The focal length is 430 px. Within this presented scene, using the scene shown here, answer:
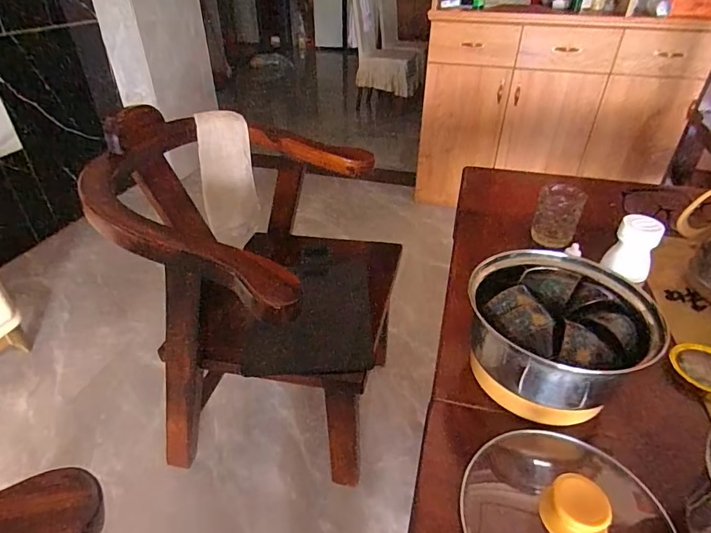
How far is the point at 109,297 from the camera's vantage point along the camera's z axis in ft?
5.306

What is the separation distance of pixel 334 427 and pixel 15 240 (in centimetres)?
165.0

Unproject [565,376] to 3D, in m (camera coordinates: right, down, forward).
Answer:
(0.170, 0.089, 0.346)

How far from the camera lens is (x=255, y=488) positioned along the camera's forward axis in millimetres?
1044

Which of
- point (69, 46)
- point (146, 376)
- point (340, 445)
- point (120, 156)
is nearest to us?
point (120, 156)

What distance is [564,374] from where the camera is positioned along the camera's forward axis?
34.6cm

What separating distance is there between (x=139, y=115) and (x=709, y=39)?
212.1cm

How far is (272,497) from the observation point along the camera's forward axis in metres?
1.027

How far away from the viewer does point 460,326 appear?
475mm

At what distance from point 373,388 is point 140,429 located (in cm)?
64.4

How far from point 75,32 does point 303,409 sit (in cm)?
181.1

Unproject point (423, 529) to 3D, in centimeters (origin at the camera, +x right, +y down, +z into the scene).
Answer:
(5.1, 19.8, 32.3)

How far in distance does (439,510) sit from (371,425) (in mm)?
881

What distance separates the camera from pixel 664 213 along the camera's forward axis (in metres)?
0.697

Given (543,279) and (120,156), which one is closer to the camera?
(543,279)

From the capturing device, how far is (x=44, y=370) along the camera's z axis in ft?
4.404

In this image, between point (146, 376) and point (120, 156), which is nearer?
point (120, 156)

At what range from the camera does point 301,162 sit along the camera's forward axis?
41.29 inches

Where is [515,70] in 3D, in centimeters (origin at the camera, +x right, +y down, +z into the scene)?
(71.5, -87.6, 191.9)

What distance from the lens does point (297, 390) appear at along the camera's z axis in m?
1.224

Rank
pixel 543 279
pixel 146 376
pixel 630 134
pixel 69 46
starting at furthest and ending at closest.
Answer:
pixel 630 134 → pixel 69 46 → pixel 146 376 → pixel 543 279

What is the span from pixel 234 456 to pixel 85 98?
162.1 centimetres

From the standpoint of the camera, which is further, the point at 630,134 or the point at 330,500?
the point at 630,134
